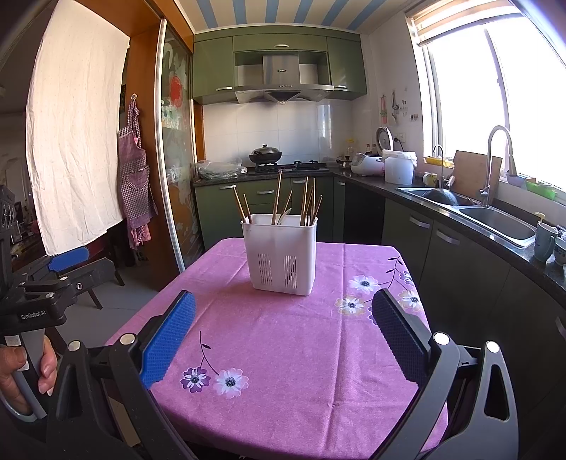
<question>Which has more distance from the camera: the spot at x=260, y=419 or the spot at x=457, y=309?</question>
<answer>spot at x=457, y=309</answer>
<question>From where this photo was taken, how far away is the spot at x=227, y=70? Give it in mm. Just the number.</question>
<answer>1596</answer>
<question>checking depth order, the spot at x=171, y=395 or the spot at x=250, y=286 nearer the camera?</question>
<answer>spot at x=171, y=395</answer>
<question>Can you measure the spot at x=426, y=212 to the spot at x=171, y=395? Give it in mm. Just the number.</question>
<answer>980</answer>
<question>Need to know how much deeper the spot at x=426, y=212 is than the spot at x=282, y=270. Give it in mm. Just the number.</question>
<answer>318</answer>
<question>Using depth, how far is the spot at x=282, y=270 from the spot at x=250, y=286? Give it in mm. Just the number.</question>
<answer>103</answer>
